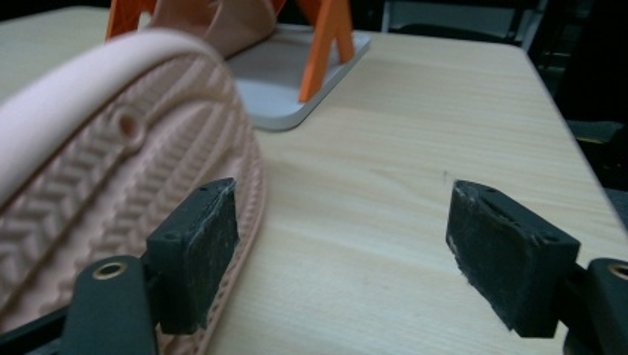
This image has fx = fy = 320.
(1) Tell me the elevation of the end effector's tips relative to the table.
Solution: approx. 6.0 cm
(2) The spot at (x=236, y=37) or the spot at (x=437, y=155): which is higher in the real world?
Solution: the spot at (x=236, y=37)
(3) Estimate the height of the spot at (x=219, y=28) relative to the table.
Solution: approx. 4.4 cm
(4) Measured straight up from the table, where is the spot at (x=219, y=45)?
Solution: approx. 2.8 cm
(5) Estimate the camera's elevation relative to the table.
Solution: approx. 13.6 cm
